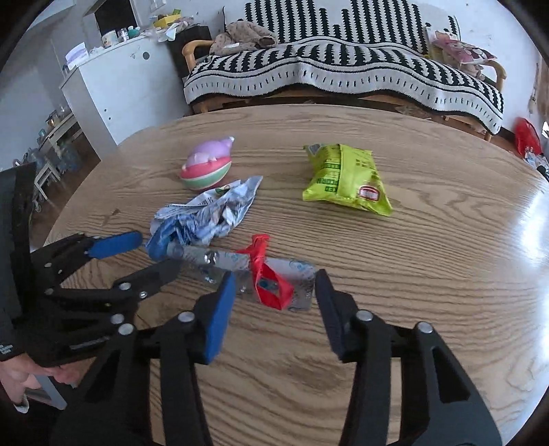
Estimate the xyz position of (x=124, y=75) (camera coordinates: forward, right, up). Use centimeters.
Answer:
(79.8, -93.7, 93.1)

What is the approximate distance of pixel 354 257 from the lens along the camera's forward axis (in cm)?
15.3

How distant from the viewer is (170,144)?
0.331m

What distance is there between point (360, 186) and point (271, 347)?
140 mm

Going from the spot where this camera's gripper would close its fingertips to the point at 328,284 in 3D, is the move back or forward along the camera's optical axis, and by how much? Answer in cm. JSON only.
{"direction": "back", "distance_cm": 3.0}

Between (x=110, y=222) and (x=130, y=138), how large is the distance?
33.7 cm

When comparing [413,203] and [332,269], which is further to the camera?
[413,203]

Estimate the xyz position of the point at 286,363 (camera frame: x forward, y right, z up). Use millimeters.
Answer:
(116, 7, -90)

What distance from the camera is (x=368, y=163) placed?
165 millimetres

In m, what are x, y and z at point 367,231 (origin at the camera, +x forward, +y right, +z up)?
(0.164, 0.077, -0.005)

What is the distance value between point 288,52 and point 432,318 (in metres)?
0.996

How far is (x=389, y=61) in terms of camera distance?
1.830ft

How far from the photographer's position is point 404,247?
0.488 feet

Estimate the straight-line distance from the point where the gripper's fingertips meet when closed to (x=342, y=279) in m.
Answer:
0.050

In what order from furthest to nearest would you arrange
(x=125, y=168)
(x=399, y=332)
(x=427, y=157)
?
(x=125, y=168) → (x=427, y=157) → (x=399, y=332)

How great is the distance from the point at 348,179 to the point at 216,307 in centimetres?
13.5

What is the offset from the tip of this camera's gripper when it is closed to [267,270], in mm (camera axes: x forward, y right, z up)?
(-8, -6, 10)

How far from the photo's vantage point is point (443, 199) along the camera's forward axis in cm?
16.7

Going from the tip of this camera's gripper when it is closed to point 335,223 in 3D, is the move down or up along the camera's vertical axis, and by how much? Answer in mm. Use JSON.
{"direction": "up", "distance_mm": 38}

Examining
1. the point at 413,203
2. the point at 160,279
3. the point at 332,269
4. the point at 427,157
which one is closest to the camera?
the point at 160,279

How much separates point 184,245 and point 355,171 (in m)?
0.150

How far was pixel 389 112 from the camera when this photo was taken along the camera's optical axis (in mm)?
284

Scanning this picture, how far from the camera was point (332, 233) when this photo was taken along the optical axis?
0.169 metres

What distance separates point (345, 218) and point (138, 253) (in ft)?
0.694

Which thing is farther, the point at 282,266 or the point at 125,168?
the point at 125,168

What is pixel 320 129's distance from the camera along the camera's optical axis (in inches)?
10.57
